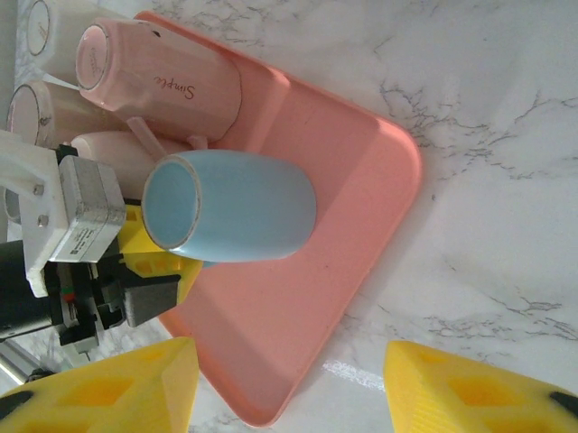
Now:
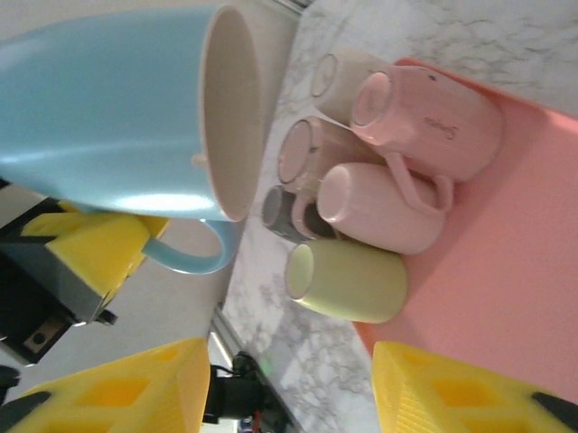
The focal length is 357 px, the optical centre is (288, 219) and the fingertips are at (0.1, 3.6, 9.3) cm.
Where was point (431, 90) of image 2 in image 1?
[156, 47]
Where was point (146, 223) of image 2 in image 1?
out of view
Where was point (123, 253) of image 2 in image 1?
out of view
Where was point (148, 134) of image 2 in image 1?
out of view
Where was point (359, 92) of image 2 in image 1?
[79, 50]
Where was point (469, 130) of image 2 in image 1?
[207, 88]
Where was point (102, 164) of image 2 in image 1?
out of view
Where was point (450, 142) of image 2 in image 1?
[190, 102]
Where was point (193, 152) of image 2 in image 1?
out of view
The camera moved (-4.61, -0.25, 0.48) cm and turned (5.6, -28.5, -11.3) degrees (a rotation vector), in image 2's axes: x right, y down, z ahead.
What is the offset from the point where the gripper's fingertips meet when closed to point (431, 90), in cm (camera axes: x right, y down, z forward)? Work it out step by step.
Same point in image 1: (156, 47)
Lens distortion: small
Corrected for the turn = (156, 47) rotated by (-5.6, 28.5, 11.3) degrees = (370, 89)
Parallax in x = 370 − 431 = -61 px
Pixels from centre = 370 − 288 = 82 px
Depth = (focal length × move right − pixels from centre × move ahead) ÷ parallax = (357 × (-4.61) − 82 × 0.48) ÷ (-61) = (-1645.77 − 39.36) ÷ (-61) = -1685.13 ÷ (-61) = 27.6 cm
Right of the camera = (x − centre x) × depth ÷ focal length = (431 − 288) × 27.6 ÷ 357 = 11.1 cm
Down from the camera = (y − centre y) × depth ÷ focal length = (90 − 219) × 27.6 ÷ 357 = -10.0 cm
From the fingertips = (right, down, depth) − fingertips = (11.1, -10.0, 27.6) − (0.1, 3.6, 9.3) = (11.0, -13.6, 18.3) cm
Would the fingertips close on that exact spot? no
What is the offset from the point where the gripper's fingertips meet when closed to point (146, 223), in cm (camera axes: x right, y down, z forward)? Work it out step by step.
Same point in image 1: out of view, so can't triangulate
Estimated depth ≈ 17.3 cm
Right of the camera = (x − centre x) × depth ÷ focal length = (146 − 288) × 17.3 ÷ 357 = -6.9 cm
Down from the camera = (y − centre y) × depth ÷ focal length = (223 − 219) × 17.3 ÷ 357 = 0.2 cm
From the fingertips = (right, down, depth) − fingertips = (-6.9, 0.2, 17.3) − (0.1, 3.6, 9.3) = (-7.0, -3.4, 8.0) cm
Would the fingertips close on that exact spot? no
